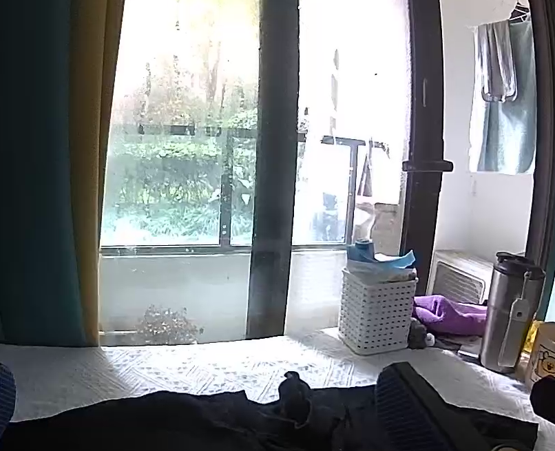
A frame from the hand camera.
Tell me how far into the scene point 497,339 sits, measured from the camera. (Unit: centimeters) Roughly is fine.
about 55 centimeters
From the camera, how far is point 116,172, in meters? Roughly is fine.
about 0.60 meters
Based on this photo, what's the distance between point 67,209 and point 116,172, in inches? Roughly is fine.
about 5 inches
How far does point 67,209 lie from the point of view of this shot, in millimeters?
about 480 millimeters
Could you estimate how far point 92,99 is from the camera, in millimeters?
about 460 millimeters
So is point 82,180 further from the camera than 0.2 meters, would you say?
yes
